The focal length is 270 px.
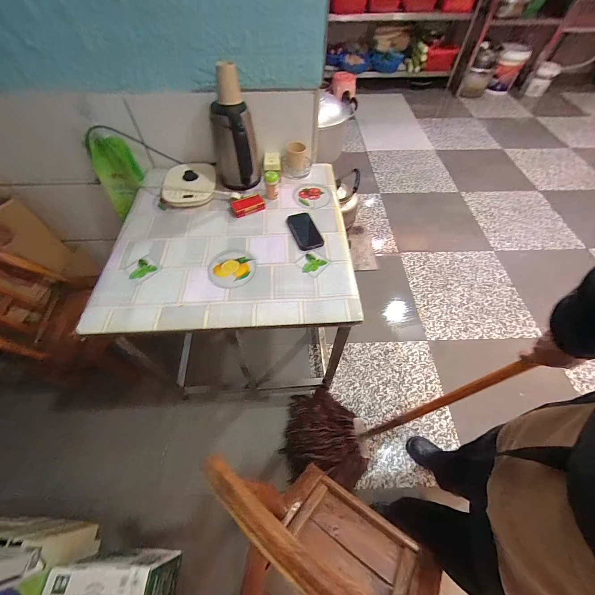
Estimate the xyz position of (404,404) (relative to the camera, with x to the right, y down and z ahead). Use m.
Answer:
(0.457, 0.459, 1.178)

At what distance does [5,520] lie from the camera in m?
0.854

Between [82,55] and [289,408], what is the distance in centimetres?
135.6

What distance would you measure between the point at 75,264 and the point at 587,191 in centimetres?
316.5

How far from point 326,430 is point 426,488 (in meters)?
0.406

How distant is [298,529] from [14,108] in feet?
4.780

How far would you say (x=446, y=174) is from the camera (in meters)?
2.111

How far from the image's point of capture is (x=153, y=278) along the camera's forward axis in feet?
2.443

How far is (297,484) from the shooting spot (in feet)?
2.551

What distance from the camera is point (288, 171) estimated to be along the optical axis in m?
0.999

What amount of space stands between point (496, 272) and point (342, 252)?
4.166ft

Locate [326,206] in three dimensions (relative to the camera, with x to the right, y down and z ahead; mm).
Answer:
(96, -300, 911)

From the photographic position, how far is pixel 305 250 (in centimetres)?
80.4

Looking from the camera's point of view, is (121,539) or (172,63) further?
(121,539)

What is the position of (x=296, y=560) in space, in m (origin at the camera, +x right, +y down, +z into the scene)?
(-0.001, 0.320, 0.334)

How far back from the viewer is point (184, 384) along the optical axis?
1107 millimetres

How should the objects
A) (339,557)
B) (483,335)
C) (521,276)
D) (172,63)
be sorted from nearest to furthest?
(339,557), (172,63), (483,335), (521,276)

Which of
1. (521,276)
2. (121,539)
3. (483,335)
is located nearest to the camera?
(121,539)

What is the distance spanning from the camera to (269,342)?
4.224 feet

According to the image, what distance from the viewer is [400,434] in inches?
43.76

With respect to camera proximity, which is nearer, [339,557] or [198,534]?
[339,557]

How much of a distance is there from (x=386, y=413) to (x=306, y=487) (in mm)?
533

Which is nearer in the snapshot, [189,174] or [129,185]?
[189,174]
